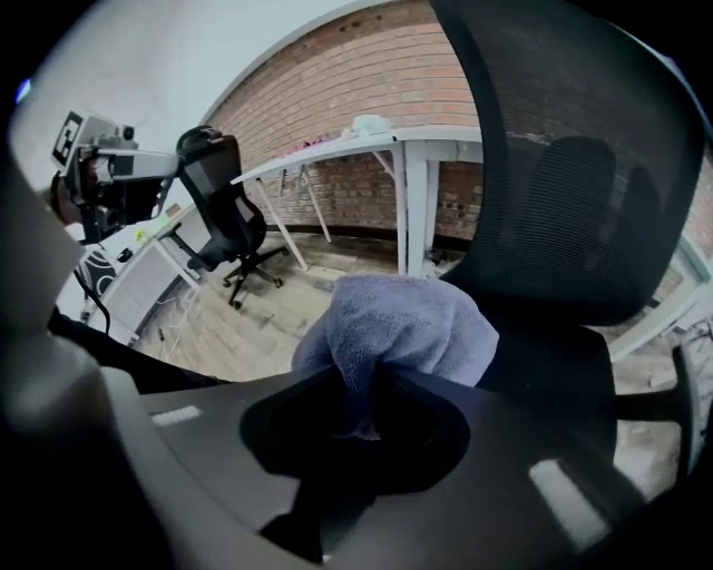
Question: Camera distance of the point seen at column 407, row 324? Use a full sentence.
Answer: Judging by eye, the point seen at column 407, row 324 is 9.0 centimetres from the camera.

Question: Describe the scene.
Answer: A wide fisheye view shows a room with a brick wall, white tables and black mesh-backed office chairs. A bunched blue-grey cloth is at the gripper in the foreground, and another robotic device is visible on the left.

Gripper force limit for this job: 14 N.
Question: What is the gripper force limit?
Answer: The gripper force limit is 14 N.

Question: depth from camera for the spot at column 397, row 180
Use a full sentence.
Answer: Looking through the camera, the spot at column 397, row 180 is about 48.1 centimetres away.

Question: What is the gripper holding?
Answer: A blue-grey cloth

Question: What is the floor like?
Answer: The floor is light and looks like wood planks.

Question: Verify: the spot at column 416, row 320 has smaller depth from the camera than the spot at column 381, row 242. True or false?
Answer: true

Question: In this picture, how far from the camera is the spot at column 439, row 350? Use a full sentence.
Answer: In this image, the depth of the spot at column 439, row 350 is roughly 9.1 centimetres.

